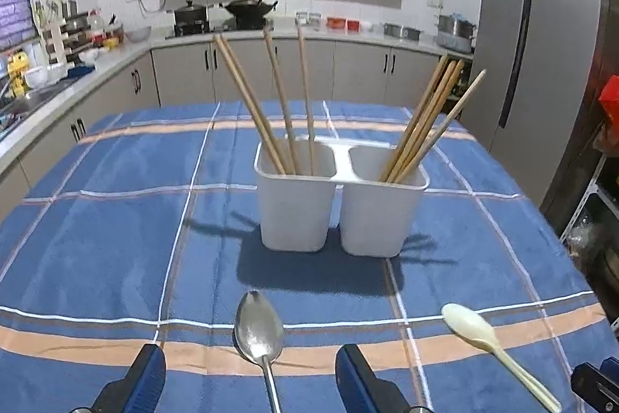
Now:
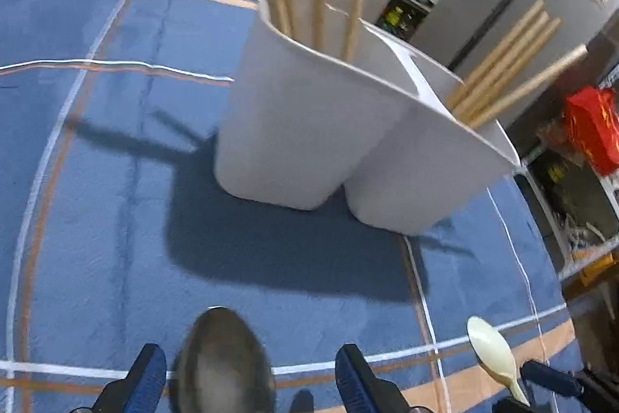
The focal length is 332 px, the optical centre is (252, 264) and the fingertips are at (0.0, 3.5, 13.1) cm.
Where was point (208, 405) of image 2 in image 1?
[250, 337]
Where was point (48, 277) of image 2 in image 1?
[180, 289]
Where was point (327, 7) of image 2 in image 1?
[297, 141]
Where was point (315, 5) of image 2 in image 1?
[289, 143]
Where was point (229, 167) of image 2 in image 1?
[265, 236]
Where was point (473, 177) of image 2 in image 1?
[397, 208]
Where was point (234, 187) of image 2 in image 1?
[272, 245]
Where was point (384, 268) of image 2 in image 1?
[366, 278]
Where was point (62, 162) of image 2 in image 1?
[184, 240]
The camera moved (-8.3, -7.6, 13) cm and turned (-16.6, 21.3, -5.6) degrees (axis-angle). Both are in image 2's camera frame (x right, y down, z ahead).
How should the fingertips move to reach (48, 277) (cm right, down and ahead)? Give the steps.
Same point in image 1: (180, 289)
Lens distortion: large, but it mostly cancels out here
Without the rotation = (180, 289) rotated by (16.6, -21.3, 5.6) degrees = (30, 171)
Parallax in y = 171 - 277 = -106 px
Pixels from centre = 171 - 264 = -93 px
Depth = (focal length · move down - pixels from centre · move ahead) / parallax = (332 · (-7.6) - (-93) · 13) / (-106) = (-2523.2 - (-1209)) / (-106) = -1314.2 / (-106) = 12.4 cm
Right of the camera ≈ -8.8 cm
Down from the camera ≈ 0.5 cm
From the fingertips = (right, down, depth) - fingertips = (-8.8, 0.5, 12.4) - (0.0, 3.5, 13.1) = (-8.8, -3.0, -0.7) cm
Between the fingers? no
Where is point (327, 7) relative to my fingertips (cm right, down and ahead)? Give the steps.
Same point in image 1: (297, 141)
Lens distortion: too large to triangulate
Depth ≈ 12.5 cm
Right of the camera ≈ 3.7 cm
Down from the camera ≈ -12.7 cm
From the fingertips = (right, down, depth) - fingertips = (3.7, -12.7, 12.5) - (0.0, 3.5, 13.1) = (3.7, -16.2, -0.6) cm
Between the fingers? no
